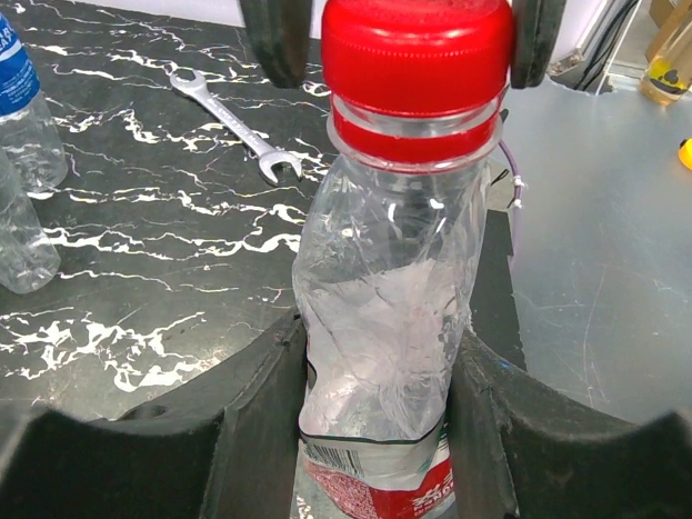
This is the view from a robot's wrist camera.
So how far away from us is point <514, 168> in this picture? 602mm
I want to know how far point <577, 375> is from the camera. 455mm
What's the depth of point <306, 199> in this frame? 540mm
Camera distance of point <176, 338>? 432mm
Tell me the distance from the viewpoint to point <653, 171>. 651mm
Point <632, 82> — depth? 769mm
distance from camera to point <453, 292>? 98mm
